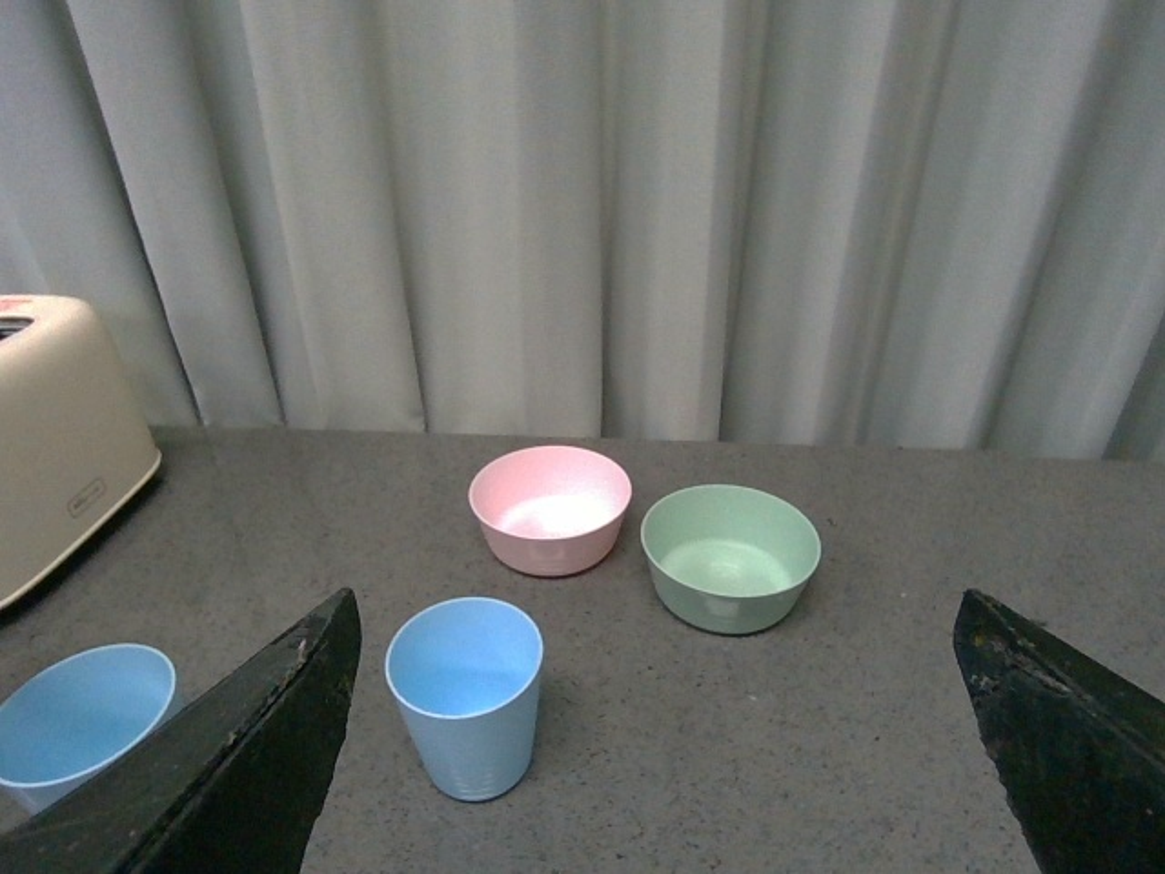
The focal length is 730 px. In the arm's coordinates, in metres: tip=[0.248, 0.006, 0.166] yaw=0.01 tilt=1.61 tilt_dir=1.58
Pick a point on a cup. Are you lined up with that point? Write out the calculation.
Cup: pixel (463, 663)
Spot straight below the gripper: below the image
Gap right in the image ≈ -0.082 m
Gap up in the image ≈ 0.221 m
Image right, in the arm's axes = (cos(yaw), sin(yaw)) = (cos(0.01), sin(0.01)) = (1.000, 0.010)
Image up, in the arm's axes = (-sin(yaw), cos(yaw)) = (-0.010, 1.000)
Move = gap right * image right + gap up * image up = -0.082 * (1.000, 0.010) + 0.221 * (-0.010, 1.000) = (-0.084, 0.220) m
Goal = tip + move = (0.248, 0.006) + (-0.084, 0.220) = (0.164, 0.226) m
Distance to move = sqrt((-0.084)^2 + 0.220^2) = 0.235 m
Lined up (within 0.02 m)? 0.235 >= 0.02, so no
